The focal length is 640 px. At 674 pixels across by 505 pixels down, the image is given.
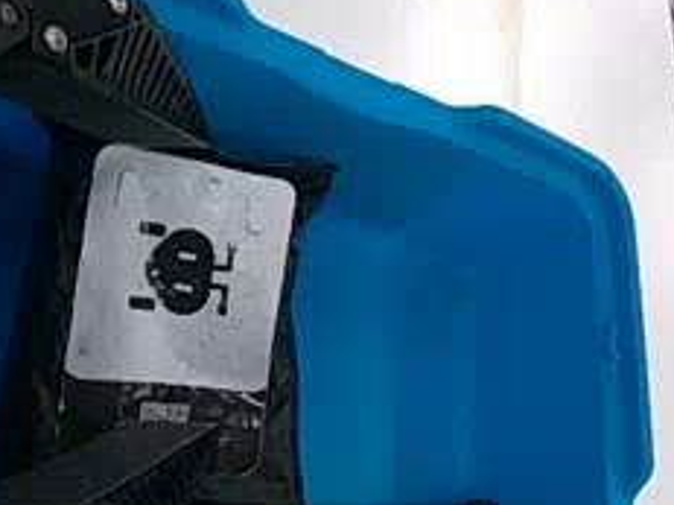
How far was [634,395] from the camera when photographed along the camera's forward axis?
211mm

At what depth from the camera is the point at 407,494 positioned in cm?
24.0

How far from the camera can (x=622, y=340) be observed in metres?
0.217

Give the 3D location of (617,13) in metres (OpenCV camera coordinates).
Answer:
(0.181, -0.156, 0.397)

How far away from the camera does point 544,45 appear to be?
35.6 cm

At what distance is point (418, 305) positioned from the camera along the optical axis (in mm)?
265

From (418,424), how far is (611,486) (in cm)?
7.8

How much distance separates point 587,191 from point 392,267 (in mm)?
84

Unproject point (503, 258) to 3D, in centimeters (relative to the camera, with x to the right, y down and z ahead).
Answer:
(7.1, 0.3, 26.2)

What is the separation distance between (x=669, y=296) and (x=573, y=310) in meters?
0.148

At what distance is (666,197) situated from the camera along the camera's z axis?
0.366m

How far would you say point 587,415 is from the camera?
216 millimetres

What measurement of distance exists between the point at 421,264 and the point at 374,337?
4.0 cm

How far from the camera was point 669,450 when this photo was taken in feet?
1.001

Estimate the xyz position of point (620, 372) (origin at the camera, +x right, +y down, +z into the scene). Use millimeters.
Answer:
(101, 43, 214)

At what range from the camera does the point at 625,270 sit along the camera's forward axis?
0.226 metres
